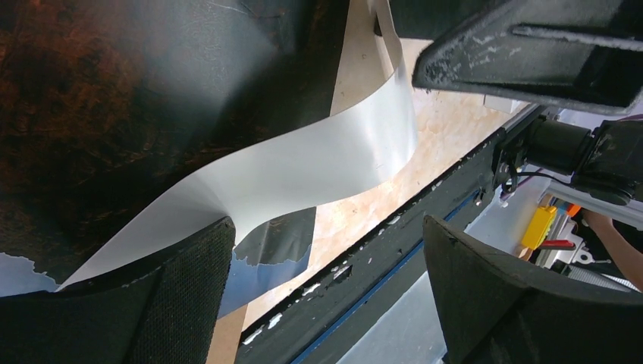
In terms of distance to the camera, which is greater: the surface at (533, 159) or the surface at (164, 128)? The surface at (533, 159).
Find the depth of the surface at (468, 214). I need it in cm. 39.7 centimeters.
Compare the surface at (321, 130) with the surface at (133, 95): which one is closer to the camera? The surface at (133, 95).
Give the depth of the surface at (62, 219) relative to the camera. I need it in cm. 10.4 centimeters.
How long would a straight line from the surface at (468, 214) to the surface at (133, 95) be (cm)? 38.0 centimeters.
